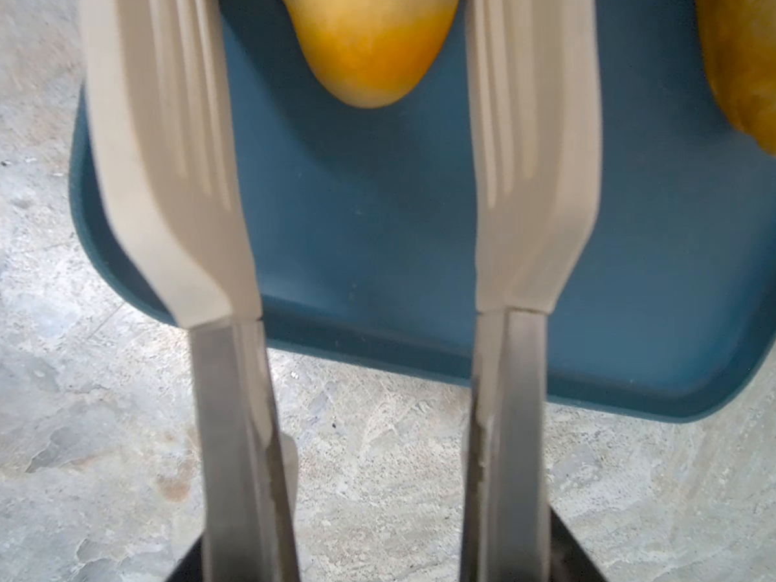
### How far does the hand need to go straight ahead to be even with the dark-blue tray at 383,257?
About 2.5 in.

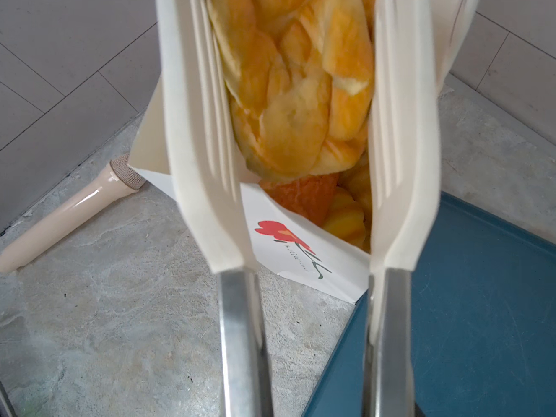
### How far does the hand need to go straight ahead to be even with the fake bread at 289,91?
About 1.5 in.

